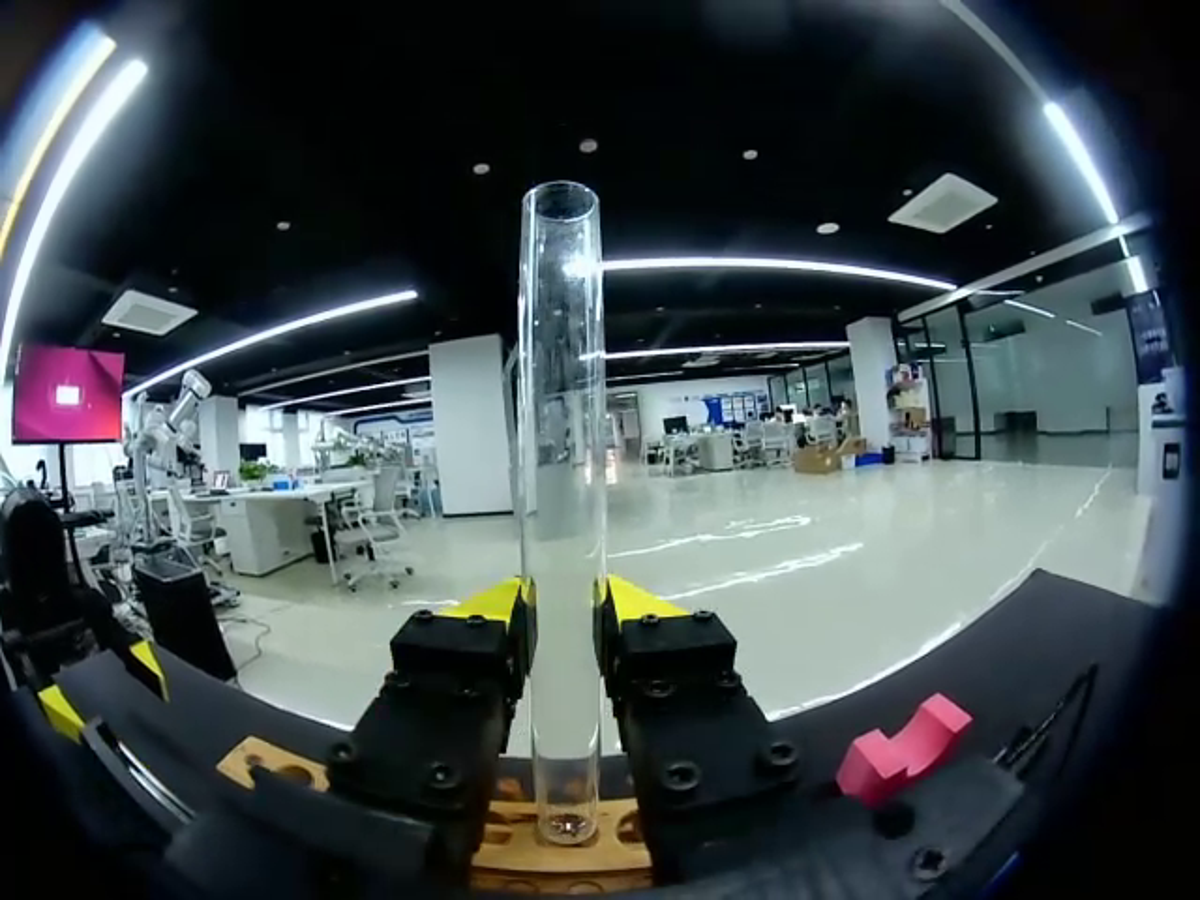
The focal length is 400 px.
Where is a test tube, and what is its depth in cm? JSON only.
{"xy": [559, 304], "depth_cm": 9.2}
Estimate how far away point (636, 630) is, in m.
0.080
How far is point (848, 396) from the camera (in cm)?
538.1
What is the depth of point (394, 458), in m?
4.760
